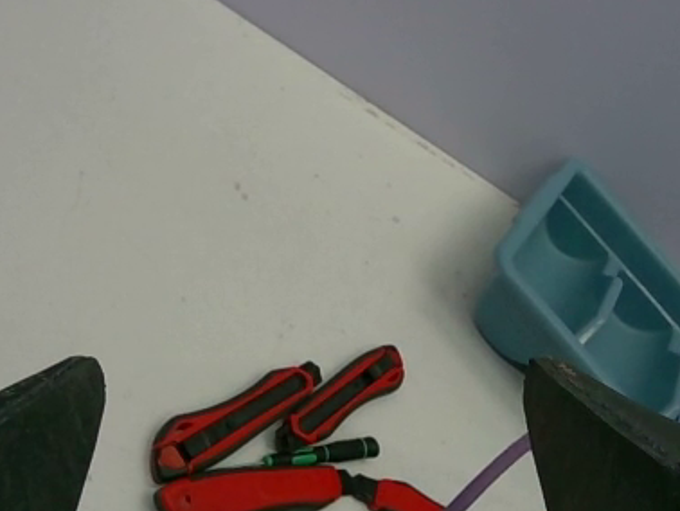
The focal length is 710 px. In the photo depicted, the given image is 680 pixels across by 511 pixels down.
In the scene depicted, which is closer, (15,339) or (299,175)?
(15,339)

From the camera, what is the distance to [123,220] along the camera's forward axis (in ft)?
1.746

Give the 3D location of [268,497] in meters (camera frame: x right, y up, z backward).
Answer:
(-0.047, -0.160, -0.456)

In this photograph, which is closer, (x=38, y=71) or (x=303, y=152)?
(x=38, y=71)

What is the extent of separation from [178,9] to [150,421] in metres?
0.435

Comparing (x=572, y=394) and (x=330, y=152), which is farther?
(x=330, y=152)

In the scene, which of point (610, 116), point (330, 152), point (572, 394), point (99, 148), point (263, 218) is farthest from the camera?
point (610, 116)

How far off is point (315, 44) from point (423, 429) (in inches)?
17.03

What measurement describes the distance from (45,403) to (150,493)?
340mm

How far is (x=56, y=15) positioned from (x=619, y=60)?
557 mm

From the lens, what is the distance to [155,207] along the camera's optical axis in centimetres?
55.7

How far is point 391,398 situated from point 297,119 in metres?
0.304

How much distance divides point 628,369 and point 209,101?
0.554 m

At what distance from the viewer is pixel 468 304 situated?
72.6cm

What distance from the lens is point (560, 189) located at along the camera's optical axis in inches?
30.99

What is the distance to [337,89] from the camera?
0.795m

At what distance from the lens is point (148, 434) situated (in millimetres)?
451

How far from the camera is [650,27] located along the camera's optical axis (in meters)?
0.726

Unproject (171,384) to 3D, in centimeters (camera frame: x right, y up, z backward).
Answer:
(-11.6, -8.9, -48.1)

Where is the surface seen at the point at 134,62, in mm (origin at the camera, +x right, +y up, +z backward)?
(-183, 171, -632)

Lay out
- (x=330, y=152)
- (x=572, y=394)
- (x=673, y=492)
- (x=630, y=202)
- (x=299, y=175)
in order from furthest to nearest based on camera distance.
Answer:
(x=630, y=202) → (x=330, y=152) → (x=299, y=175) → (x=572, y=394) → (x=673, y=492)

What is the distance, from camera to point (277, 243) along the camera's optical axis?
61.4cm

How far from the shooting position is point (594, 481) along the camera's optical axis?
0.355 ft
